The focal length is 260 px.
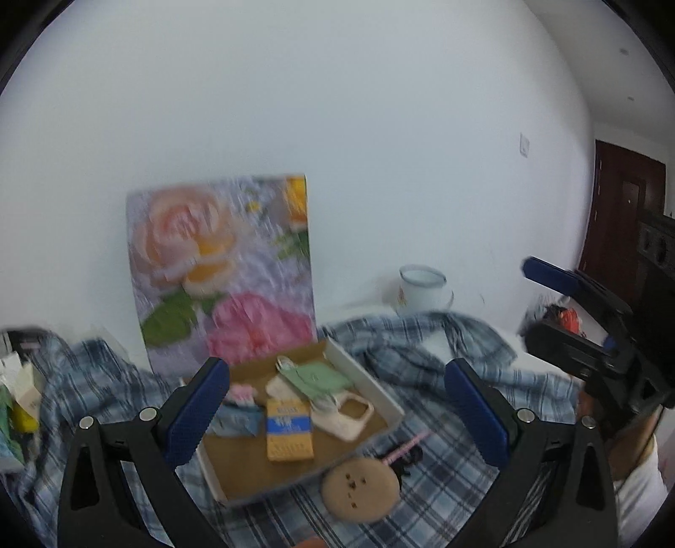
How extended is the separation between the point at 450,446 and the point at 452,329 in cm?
26.7

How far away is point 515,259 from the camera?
0.949m

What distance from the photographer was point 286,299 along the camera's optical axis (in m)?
0.404

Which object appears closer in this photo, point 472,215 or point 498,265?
point 472,215

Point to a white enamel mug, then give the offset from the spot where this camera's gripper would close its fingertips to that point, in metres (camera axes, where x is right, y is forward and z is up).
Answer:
[422,290], offset (0.169, 0.375, 0.022)

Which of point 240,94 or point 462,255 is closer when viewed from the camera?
point 240,94

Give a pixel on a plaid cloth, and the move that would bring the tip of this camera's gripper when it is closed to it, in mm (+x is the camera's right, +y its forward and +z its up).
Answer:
(473, 343), offset (264, 320, -79)

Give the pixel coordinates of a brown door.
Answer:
(620, 210)

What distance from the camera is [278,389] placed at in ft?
1.088

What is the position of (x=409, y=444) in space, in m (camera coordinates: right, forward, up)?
(0.083, 0.252, -0.185)

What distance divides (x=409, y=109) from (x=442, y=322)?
18.83 inches

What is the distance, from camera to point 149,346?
31.8 cm

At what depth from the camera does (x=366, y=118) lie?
1.453 feet

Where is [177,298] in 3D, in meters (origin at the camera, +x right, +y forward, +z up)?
(-0.236, 0.333, -0.021)

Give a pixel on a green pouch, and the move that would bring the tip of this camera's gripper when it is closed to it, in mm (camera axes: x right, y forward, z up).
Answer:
(319, 377), offset (-25, 206, -90)

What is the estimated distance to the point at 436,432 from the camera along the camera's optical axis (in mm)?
286

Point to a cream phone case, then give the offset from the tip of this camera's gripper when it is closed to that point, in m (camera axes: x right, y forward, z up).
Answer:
(346, 415), offset (0.012, 0.182, -0.136)

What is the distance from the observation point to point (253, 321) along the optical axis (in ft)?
1.267

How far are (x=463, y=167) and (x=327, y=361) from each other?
2.028 ft

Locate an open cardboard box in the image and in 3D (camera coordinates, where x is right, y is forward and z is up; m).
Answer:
[252, 459], at (-0.097, 0.239, -0.201)

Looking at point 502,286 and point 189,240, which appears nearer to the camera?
point 189,240

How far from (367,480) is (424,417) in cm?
13.4

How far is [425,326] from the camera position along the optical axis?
48.8cm
